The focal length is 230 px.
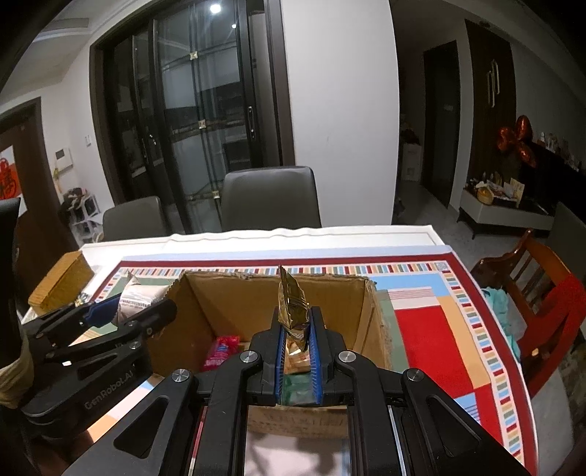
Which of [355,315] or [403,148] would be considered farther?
[403,148]

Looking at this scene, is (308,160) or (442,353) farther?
(308,160)

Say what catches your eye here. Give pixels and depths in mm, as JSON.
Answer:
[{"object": "gold wrapper", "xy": [293, 308], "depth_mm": 101}]

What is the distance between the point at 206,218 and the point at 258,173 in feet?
3.19

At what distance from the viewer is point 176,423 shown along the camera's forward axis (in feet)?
0.14

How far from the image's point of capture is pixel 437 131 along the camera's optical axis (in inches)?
88.06

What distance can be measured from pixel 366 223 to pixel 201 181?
116.1 centimetres

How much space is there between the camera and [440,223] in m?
2.02

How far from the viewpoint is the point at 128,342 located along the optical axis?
0.295 ft

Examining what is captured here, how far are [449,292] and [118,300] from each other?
524 mm

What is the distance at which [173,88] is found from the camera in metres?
1.03

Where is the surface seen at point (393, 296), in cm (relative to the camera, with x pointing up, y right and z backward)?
(-8.5, 18.5, -39.7)

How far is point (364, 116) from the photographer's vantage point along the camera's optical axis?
1.01 metres

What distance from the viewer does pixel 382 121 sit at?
3.325 feet

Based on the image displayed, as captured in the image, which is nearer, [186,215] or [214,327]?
[214,327]

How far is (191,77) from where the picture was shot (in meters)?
0.99

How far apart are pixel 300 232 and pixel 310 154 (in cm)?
74.4

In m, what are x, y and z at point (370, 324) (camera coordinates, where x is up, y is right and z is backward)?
(-0.078, 0.080, -0.227)
